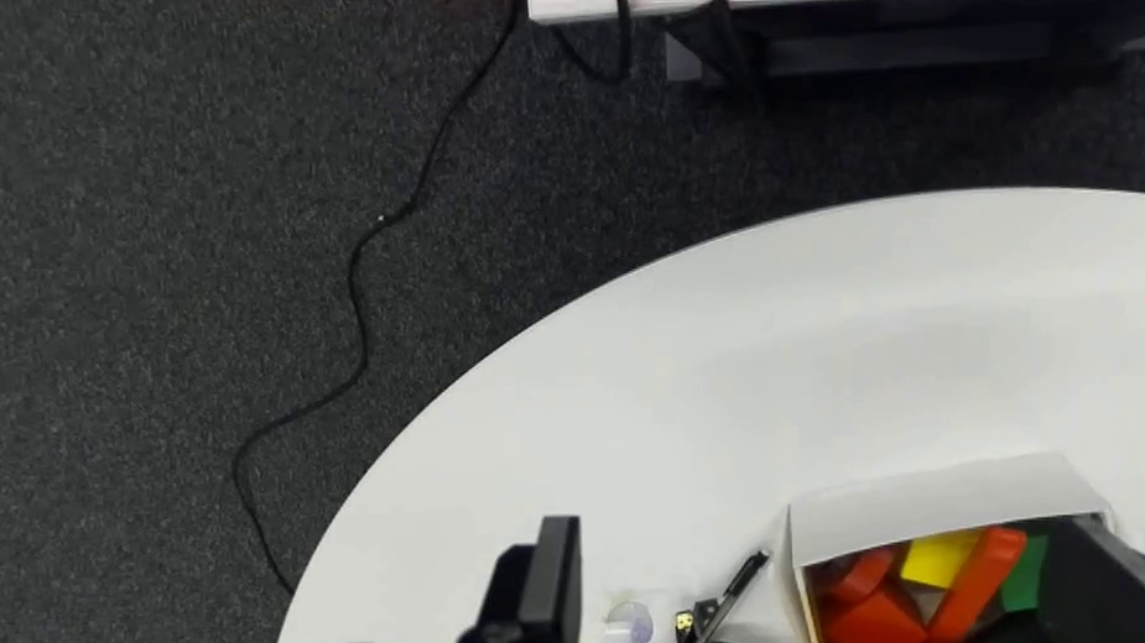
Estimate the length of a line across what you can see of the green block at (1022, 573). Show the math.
Physical size ≈ 4.9 cm
Opposite edges: (1016, 611), (1028, 538)
Size in pixels = √((1028 − 1016)² + (611 − 538)²) = 74 px
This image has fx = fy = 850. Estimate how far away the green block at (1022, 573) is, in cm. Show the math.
Depth = focal length × physical size ÷ size in pixels = 850 × 4.9 ÷ 74 = 56.3 cm
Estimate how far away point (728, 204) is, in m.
1.248
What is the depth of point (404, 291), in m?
1.370
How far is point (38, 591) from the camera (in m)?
1.713
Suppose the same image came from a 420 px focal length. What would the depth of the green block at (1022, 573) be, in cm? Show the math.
Depth = focal length × physical size ÷ size in pixels = 420 × 4.9 ÷ 74 = 27.8 cm
